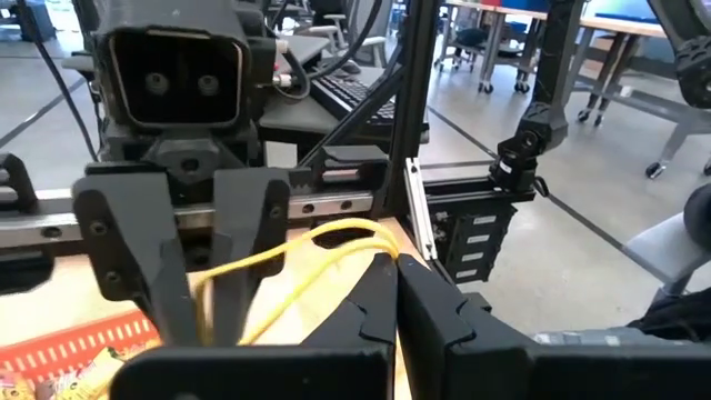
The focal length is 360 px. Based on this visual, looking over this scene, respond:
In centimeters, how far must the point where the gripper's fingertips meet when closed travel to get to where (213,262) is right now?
6.0

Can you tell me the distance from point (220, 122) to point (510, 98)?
504.2cm

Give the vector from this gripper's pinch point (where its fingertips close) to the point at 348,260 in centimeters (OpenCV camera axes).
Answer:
(-2.4, 6.0, 38.8)

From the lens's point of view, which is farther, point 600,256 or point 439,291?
point 600,256

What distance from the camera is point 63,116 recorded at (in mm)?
3134

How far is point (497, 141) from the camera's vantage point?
3.279m

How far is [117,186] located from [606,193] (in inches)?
123.99

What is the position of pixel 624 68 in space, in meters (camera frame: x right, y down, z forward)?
(2.630, -1.336, 3.514)

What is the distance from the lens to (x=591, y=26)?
11.094 feet

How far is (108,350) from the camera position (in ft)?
0.998

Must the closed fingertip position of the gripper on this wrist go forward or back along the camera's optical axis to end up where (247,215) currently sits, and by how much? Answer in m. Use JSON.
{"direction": "forward", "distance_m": 0.025}

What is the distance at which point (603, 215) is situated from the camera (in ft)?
7.785

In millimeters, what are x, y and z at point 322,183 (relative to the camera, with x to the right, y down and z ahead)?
(-18, -10, 177)

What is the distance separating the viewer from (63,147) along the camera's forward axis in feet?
8.681

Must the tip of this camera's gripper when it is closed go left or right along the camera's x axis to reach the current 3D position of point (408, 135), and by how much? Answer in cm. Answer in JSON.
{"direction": "right", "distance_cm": 6.2}

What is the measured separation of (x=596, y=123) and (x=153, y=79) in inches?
187.47

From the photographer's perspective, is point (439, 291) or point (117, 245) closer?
point (439, 291)

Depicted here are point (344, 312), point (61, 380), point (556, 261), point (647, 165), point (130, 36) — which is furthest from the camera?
point (647, 165)

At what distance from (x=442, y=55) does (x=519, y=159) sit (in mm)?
5182

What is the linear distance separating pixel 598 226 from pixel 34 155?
382.6 centimetres

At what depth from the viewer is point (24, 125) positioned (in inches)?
113.00

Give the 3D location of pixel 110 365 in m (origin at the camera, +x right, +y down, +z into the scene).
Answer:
(-0.202, 0.131, 0.290)

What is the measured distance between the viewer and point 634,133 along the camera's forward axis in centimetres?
387.5

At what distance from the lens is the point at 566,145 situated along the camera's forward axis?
135.75 inches

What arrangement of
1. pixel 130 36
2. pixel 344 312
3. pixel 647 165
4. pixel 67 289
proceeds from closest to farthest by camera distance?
1. pixel 344 312
2. pixel 130 36
3. pixel 67 289
4. pixel 647 165

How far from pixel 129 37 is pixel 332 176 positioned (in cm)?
9.6

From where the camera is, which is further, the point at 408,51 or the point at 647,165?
the point at 647,165
